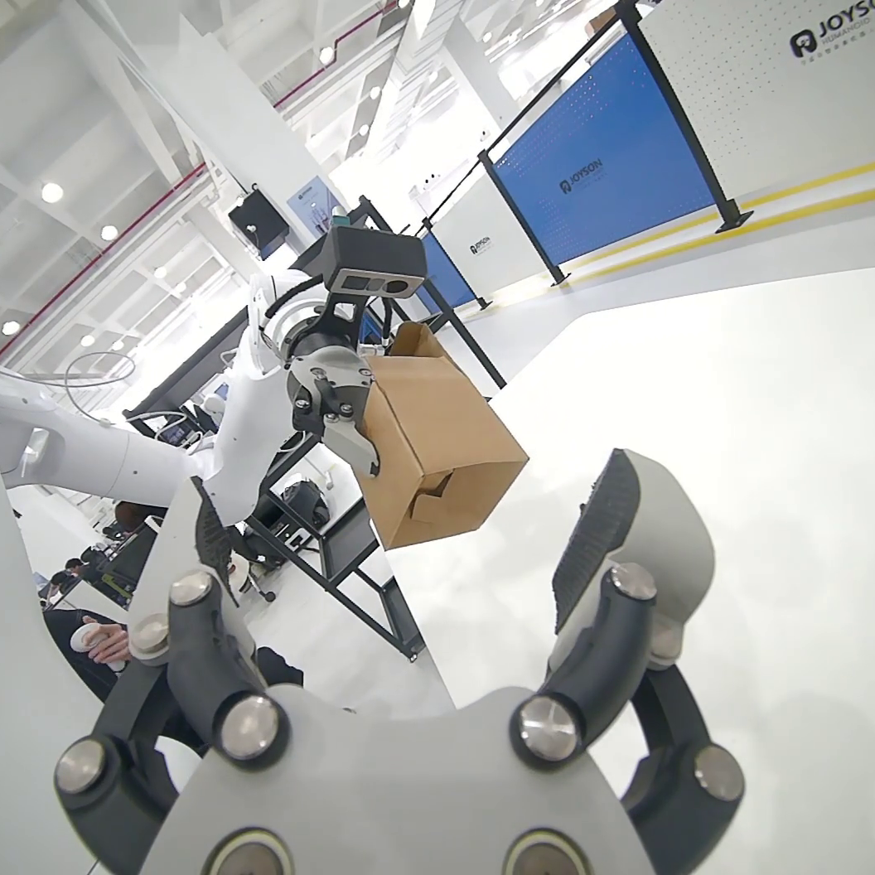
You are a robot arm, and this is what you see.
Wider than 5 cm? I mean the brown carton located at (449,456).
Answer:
Yes
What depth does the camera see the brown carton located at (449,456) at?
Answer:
Around 0.238 m.
